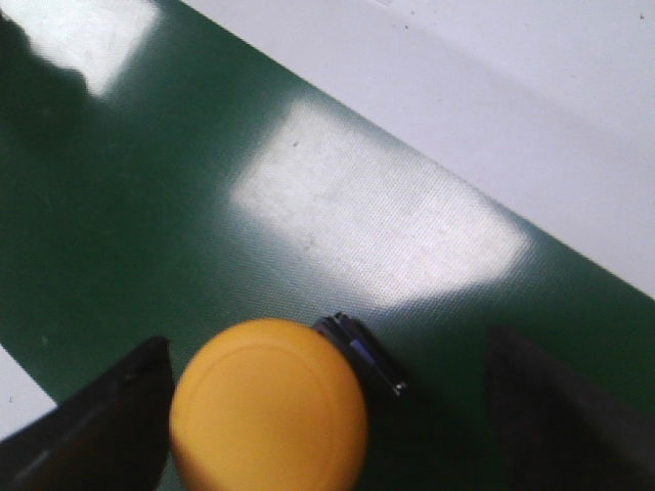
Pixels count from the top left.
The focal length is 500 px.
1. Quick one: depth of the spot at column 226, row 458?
Depth: 3.4 inches.
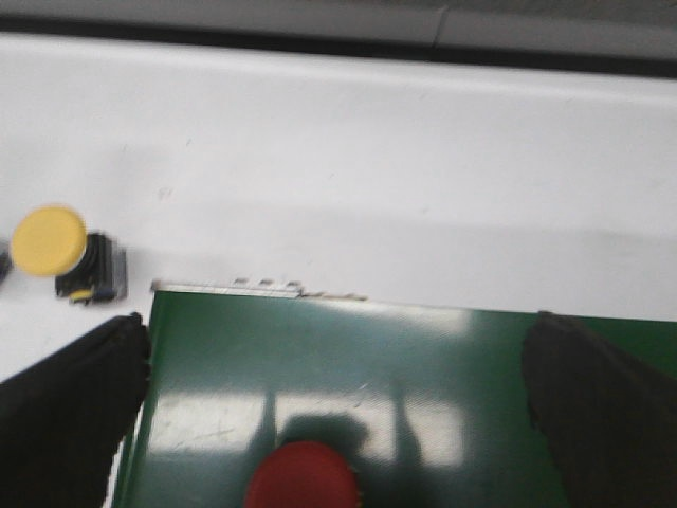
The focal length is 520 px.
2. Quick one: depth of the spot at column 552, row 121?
Depth: 15.0 inches.
